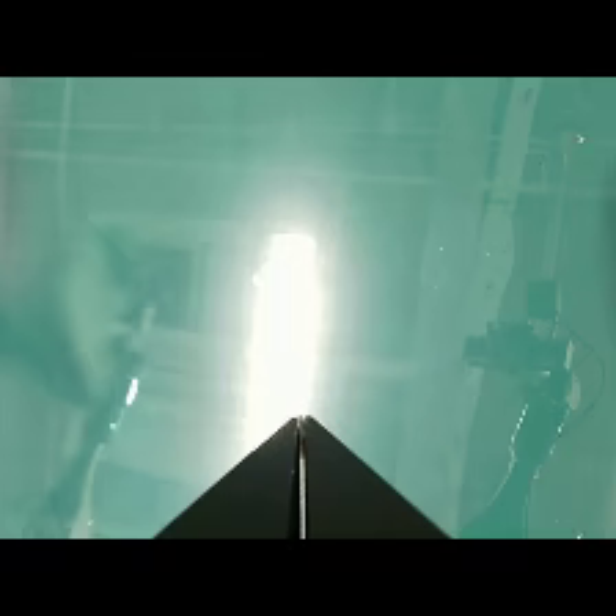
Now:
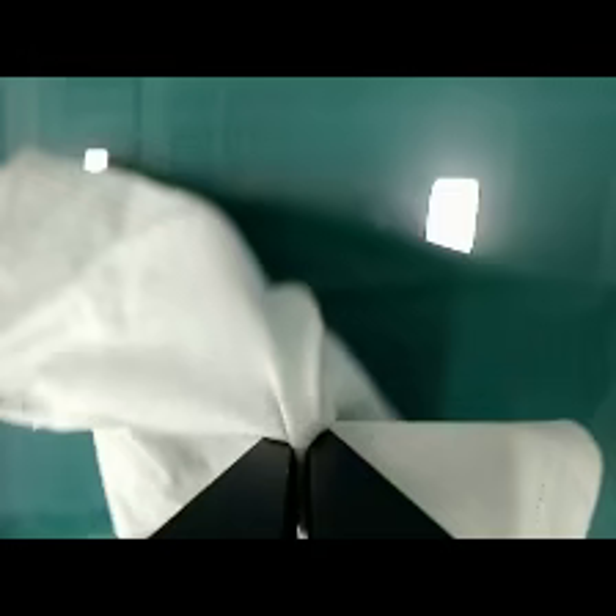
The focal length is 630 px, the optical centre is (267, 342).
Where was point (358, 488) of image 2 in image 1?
on the gripper
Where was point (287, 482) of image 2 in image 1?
on the gripper
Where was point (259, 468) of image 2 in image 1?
on the gripper
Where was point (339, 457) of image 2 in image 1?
on the gripper
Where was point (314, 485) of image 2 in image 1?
on the gripper
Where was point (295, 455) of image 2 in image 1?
on the gripper
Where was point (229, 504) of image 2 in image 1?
on the gripper
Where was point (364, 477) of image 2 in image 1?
on the gripper
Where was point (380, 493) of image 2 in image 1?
on the gripper
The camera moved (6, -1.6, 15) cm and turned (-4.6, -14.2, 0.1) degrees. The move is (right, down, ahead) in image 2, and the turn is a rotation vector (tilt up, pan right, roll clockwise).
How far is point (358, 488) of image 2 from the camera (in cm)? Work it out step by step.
In image 1: it moves with the camera, so can't triangulate
Depth ≈ 12.3 cm
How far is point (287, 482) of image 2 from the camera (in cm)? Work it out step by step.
In image 1: it moves with the camera, so can't triangulate
Depth ≈ 12.9 cm
